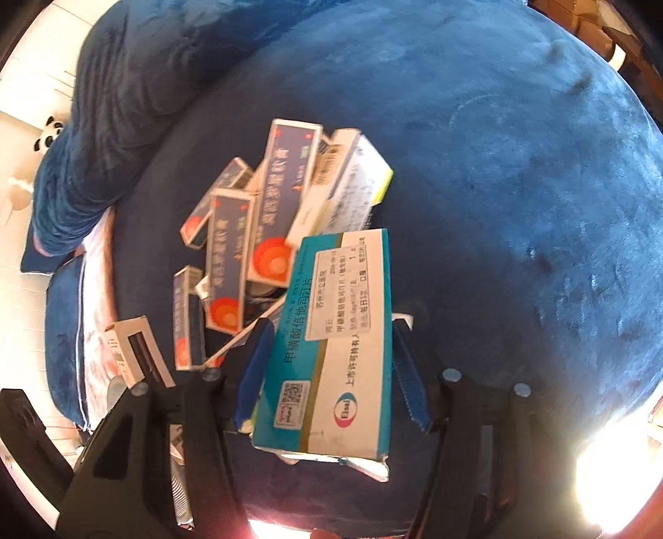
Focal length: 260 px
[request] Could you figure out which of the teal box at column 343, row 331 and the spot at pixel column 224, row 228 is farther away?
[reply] The spot at pixel column 224, row 228.
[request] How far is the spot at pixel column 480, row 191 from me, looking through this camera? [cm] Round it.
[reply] 19 cm.
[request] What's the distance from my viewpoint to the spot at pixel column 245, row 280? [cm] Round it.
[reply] 20 cm.
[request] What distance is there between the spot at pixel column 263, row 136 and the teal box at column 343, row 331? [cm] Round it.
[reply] 30 cm.
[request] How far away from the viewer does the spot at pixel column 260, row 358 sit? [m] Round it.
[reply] 0.09 m.
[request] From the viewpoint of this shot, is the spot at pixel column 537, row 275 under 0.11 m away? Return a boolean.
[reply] False
